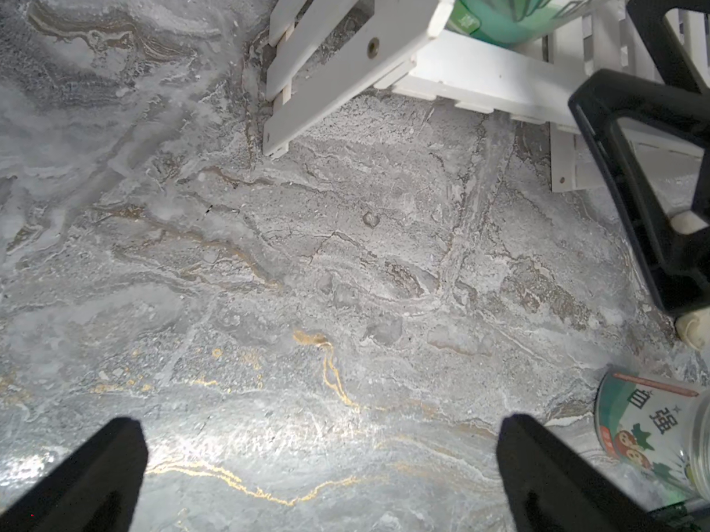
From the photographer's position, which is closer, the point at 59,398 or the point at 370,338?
the point at 59,398

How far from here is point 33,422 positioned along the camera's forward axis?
195 millimetres

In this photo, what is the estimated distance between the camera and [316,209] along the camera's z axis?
0.268 metres

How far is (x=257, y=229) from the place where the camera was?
9.78 inches

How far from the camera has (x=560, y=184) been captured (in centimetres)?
37.8

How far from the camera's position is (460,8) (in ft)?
0.464

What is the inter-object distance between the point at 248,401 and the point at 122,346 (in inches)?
3.21

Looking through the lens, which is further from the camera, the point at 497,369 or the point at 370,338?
the point at 497,369

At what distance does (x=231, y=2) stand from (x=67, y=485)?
260 mm

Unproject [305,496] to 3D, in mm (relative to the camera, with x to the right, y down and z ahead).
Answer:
(-34, 139, 270)

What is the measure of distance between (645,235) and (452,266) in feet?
0.580

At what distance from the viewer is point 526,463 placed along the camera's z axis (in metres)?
0.095

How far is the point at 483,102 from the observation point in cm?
15.4

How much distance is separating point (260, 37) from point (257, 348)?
0.193 meters

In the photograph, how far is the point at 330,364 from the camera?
0.276m

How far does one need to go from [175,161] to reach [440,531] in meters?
0.316

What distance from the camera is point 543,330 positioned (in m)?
0.379

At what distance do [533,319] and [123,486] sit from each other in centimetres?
35.3

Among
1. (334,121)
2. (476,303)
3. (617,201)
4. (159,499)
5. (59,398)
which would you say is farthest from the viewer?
(476,303)

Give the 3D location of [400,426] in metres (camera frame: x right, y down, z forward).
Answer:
(0.032, 0.109, 0.305)

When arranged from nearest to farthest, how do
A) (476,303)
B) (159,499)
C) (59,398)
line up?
(59,398) < (159,499) < (476,303)

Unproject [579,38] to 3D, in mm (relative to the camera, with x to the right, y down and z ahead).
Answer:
(112, -107, 194)
